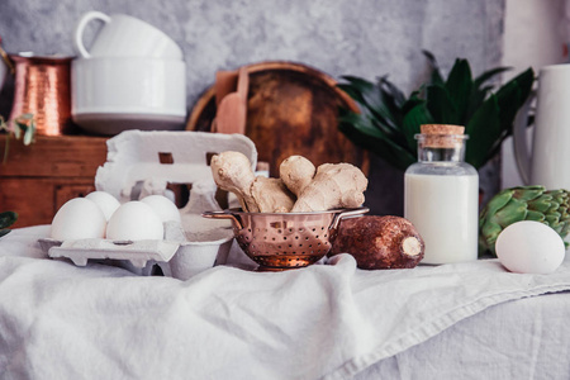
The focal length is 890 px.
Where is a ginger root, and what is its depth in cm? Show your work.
Pixel: (290, 185)
Edges: (214, 179), (364, 190)
Span in the image = sqrt((364 - 214)**2 + (190 - 179)**2) = 150 px
Actual span ~ 12.7 cm
Depth = focal length * actual span / span in the image = 890 * 12.7 / 150 = 75.4 cm
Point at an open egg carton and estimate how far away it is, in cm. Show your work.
Pixel: (171, 181)
Edges: (82, 265), (227, 136)
Span in the image = sqrt((227 - 82)**2 + (265 - 136)**2) = 194 px
Actual span ~ 19.4 cm
Depth = focal length * actual span / span in the image = 890 * 19.4 / 194 = 89.0 cm
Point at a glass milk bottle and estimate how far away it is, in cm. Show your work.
Pixel: (443, 195)
Edges: (436, 124), (449, 262)
Span in the image = sqrt((449 - 436)**2 + (262 - 124)**2) = 139 px
Actual span ~ 12.6 cm
Depth = focal length * actual span / span in the image = 890 * 12.6 / 139 = 80.7 cm
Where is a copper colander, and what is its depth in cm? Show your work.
Pixel: (285, 234)
Edges: (203, 215), (367, 210)
Span in the image = sqrt((367 - 203)**2 + (215 - 210)**2) = 164 px
Actual span ~ 13.5 cm
Depth = focal length * actual span / span in the image = 890 * 13.5 / 164 = 73.3 cm
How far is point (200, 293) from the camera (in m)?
0.670
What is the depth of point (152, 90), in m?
1.192
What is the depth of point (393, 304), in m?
0.665
